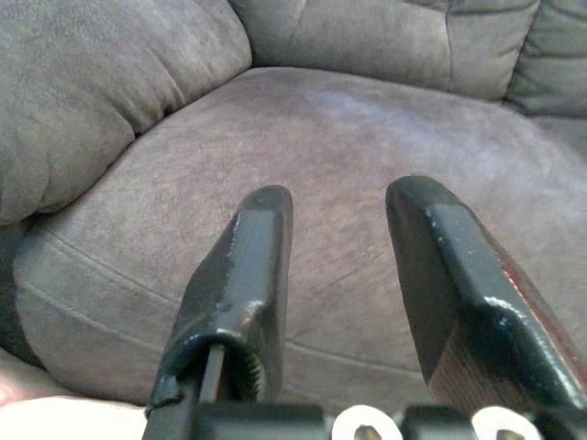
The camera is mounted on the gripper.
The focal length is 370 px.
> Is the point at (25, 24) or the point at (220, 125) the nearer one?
The point at (25, 24).
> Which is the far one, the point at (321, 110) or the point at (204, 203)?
The point at (321, 110).
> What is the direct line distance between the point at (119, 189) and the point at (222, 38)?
Around 34.6 cm.
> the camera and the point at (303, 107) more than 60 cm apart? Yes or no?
No.
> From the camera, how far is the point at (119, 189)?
Around 28.7 cm.
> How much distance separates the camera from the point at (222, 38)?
Around 53.9 cm.
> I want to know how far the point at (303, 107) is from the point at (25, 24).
Around 24.7 cm.
